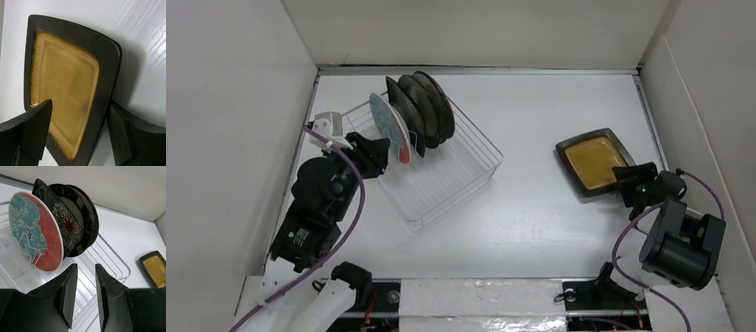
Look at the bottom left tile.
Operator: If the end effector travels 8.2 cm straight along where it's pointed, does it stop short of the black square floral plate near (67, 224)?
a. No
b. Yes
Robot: b
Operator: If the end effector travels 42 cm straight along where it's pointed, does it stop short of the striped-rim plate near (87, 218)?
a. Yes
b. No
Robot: b
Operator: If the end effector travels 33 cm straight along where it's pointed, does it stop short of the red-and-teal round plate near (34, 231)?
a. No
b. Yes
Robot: a
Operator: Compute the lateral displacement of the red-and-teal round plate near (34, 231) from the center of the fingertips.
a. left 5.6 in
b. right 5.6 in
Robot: a
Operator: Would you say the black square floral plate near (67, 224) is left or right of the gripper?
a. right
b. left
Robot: b
